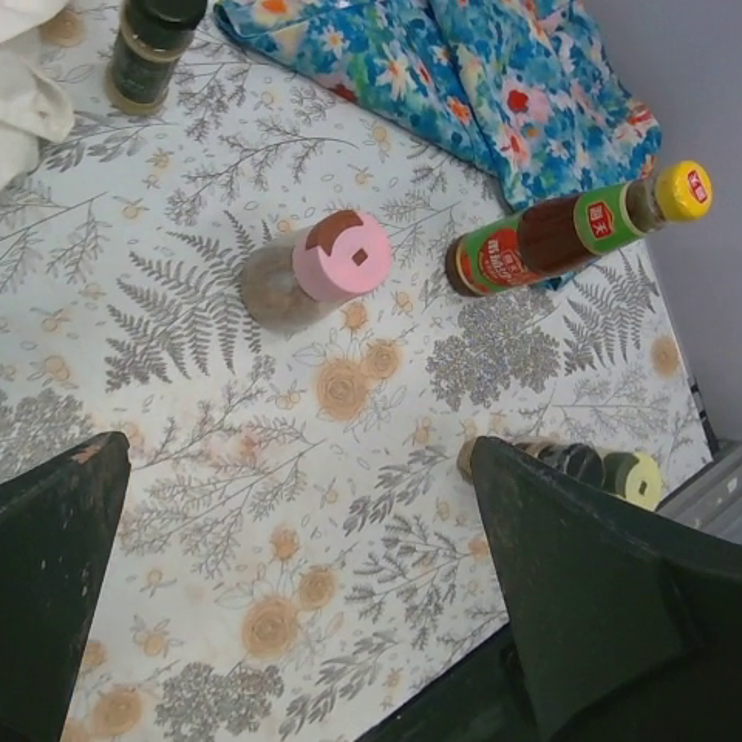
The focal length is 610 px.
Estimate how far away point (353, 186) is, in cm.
45.7
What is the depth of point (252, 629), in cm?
40.3
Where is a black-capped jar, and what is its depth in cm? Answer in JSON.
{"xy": [156, 30], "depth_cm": 30.7}
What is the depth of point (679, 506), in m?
0.591
